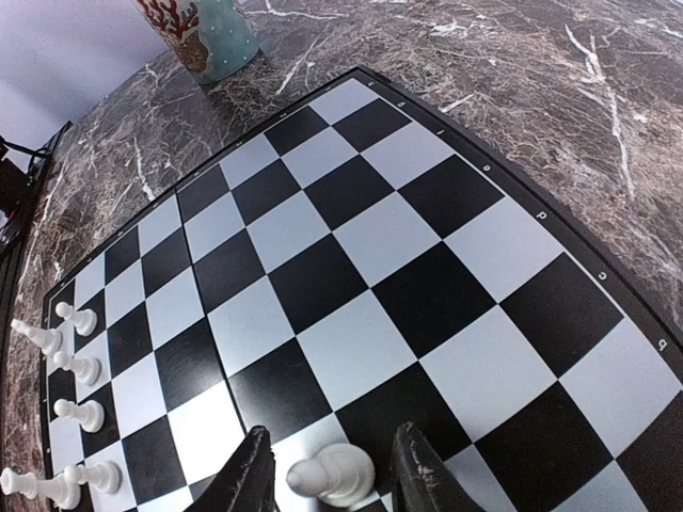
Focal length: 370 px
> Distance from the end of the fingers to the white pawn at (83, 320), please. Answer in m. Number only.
0.159
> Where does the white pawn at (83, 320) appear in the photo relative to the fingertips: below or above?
above
